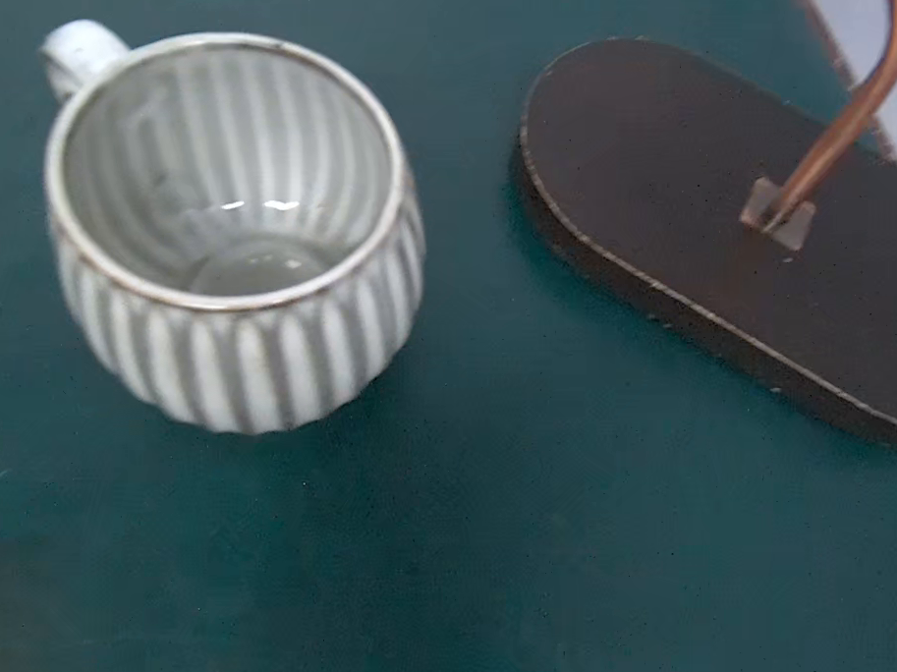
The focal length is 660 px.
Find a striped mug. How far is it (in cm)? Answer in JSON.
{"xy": [233, 230], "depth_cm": 23.0}
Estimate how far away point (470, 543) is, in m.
0.221
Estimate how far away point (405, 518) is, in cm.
22.1
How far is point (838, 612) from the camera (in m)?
0.231
